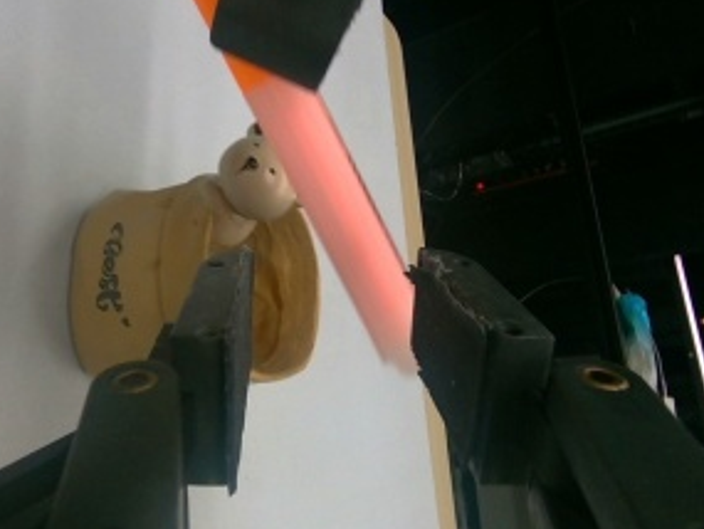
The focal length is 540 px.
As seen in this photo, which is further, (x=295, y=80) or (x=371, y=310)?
(x=371, y=310)

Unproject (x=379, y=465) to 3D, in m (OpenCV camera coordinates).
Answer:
(0.018, 0.142, 0.385)

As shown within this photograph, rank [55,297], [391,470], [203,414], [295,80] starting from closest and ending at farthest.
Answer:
[203,414], [295,80], [55,297], [391,470]

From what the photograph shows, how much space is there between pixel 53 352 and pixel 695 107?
6.621 feet

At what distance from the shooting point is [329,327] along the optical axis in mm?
366

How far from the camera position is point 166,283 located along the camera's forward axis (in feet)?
0.550

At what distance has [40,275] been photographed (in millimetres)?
192

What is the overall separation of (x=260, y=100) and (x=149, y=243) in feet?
0.284

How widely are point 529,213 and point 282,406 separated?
170.2 cm

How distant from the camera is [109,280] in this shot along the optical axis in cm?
18.1

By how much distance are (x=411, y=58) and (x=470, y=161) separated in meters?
0.523

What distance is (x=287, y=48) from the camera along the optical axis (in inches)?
3.81

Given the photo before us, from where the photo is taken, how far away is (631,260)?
1.633m

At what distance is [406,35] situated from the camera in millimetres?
1556

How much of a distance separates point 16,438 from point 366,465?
246 mm

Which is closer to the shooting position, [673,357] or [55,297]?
[55,297]

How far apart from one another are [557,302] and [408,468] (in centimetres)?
135.8

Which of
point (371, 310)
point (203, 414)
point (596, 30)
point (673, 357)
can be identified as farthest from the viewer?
point (596, 30)

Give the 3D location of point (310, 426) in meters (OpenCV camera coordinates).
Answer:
(-0.026, 0.098, 0.324)

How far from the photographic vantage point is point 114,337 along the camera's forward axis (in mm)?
181

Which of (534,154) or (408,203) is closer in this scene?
(408,203)

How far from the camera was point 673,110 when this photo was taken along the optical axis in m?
1.788

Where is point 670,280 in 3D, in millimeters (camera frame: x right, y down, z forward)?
(855, 43, 1568)
